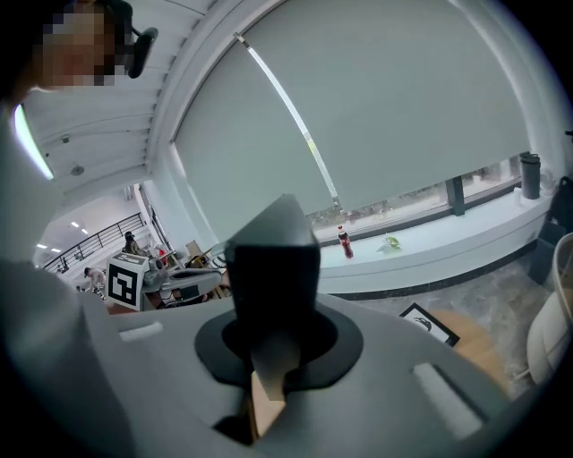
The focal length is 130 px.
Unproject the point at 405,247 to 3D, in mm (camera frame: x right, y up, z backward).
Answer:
(730, -147, -670)

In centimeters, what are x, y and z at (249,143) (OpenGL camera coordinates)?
(-31.4, 67.0, -100.8)

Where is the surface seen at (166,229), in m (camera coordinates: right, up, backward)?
(-2.928, -0.140, -2.623)

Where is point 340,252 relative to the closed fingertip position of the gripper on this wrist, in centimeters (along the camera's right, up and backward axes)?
(42.6, -17.4, -89.1)

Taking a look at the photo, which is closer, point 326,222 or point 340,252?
point 340,252

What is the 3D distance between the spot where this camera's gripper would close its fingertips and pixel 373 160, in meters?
0.898

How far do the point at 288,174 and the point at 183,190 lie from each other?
5.289ft

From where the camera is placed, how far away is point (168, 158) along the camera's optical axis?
1.477 m

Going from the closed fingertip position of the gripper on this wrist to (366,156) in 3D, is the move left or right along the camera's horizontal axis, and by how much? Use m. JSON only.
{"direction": "right", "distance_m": 0.489}

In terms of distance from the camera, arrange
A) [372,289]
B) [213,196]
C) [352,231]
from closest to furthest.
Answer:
[372,289] < [352,231] < [213,196]

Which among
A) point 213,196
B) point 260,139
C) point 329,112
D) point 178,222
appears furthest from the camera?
point 178,222

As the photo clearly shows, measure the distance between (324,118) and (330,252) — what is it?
98.4cm

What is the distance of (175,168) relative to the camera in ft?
5.090

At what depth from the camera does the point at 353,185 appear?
80.7cm

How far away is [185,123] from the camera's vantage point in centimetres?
125.0

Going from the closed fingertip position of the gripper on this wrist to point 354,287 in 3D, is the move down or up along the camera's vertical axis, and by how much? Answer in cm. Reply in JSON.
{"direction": "down", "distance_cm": 42.4}

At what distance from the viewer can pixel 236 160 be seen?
1.134 meters

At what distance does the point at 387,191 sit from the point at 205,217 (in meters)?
2.105

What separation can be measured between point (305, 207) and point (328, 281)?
0.601 metres

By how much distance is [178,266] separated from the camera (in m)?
2.218

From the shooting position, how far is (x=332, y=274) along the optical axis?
3.033 ft

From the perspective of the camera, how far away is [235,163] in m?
1.154

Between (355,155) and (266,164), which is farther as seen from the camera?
(266,164)

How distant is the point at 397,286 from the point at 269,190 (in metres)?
1.215

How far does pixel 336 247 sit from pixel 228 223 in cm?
123.8

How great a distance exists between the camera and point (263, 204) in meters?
1.199

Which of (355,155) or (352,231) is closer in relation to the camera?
(355,155)
